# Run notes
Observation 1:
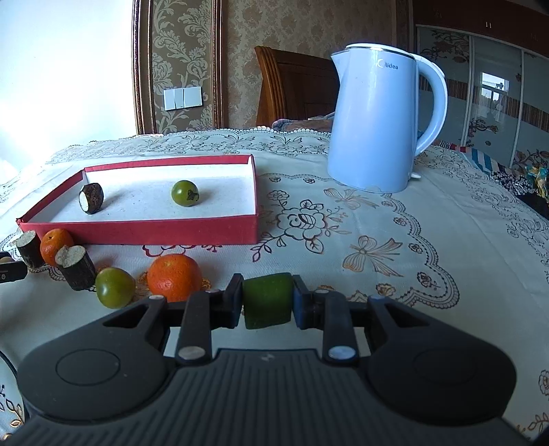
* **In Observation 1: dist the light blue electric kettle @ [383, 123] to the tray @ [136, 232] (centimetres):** 35.4
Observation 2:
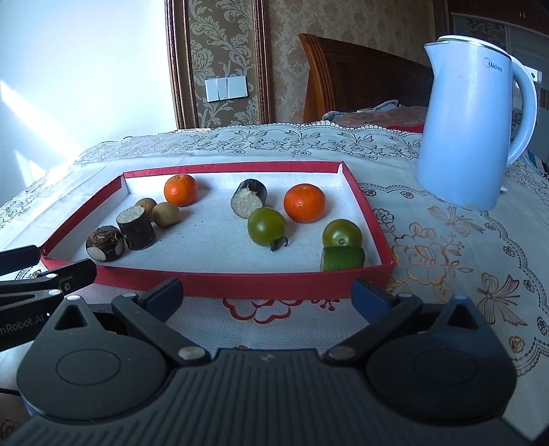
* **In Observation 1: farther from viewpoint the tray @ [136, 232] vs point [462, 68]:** point [462, 68]
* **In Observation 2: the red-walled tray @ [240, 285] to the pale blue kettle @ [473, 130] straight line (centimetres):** 32.5
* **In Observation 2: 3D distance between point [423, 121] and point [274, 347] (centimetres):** 154.8
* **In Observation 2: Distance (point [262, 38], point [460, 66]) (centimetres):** 90.0
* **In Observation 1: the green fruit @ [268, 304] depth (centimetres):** 12.2
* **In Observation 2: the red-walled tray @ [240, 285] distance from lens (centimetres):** 16.7
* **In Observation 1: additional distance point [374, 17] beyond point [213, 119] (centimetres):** 53.2
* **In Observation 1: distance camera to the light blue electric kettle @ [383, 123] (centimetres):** 33.2
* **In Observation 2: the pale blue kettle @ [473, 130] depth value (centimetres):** 23.0
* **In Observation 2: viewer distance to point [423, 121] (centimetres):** 121.9
